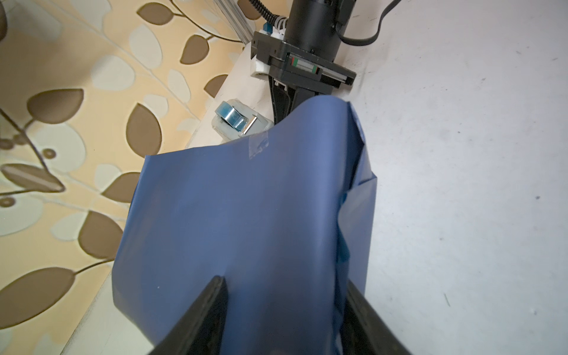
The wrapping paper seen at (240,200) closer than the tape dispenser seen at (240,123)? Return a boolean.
True
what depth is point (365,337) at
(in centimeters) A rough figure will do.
It's roughly 6 cm from the lens.
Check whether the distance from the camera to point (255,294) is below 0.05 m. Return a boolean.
False
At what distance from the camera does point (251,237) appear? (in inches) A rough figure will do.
That's 4 in.
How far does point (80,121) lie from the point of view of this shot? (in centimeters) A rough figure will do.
Maybe 38 cm.
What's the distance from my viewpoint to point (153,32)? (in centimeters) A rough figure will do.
Roughly 47 cm.
